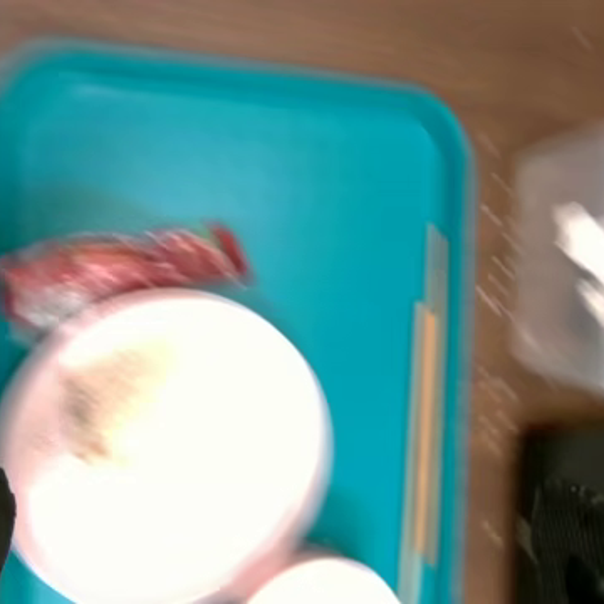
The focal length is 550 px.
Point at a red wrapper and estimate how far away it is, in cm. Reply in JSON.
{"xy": [66, 274], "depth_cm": 28.0}
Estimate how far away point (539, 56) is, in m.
0.41
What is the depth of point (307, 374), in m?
0.34
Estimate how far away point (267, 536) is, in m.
0.34
